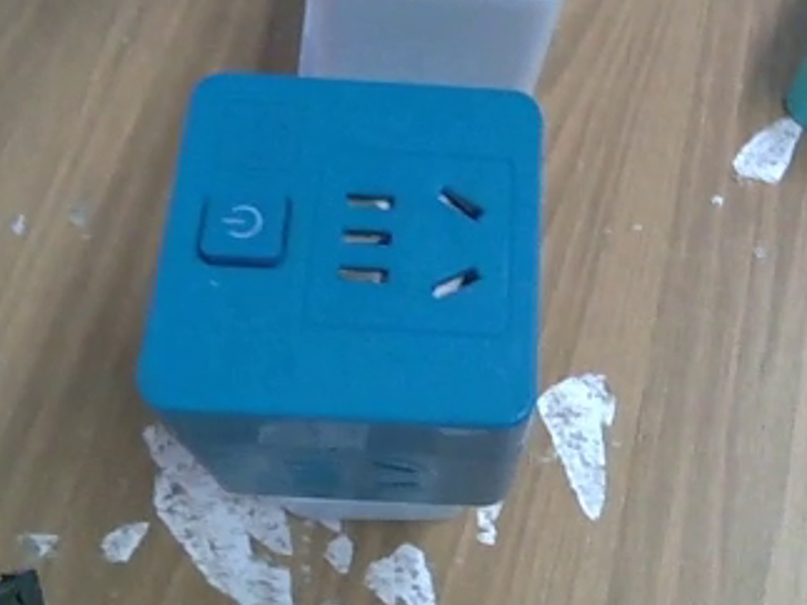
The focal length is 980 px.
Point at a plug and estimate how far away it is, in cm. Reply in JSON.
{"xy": [343, 313], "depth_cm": 14.7}
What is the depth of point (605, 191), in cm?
25.8
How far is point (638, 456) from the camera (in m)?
0.230
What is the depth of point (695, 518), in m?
0.224
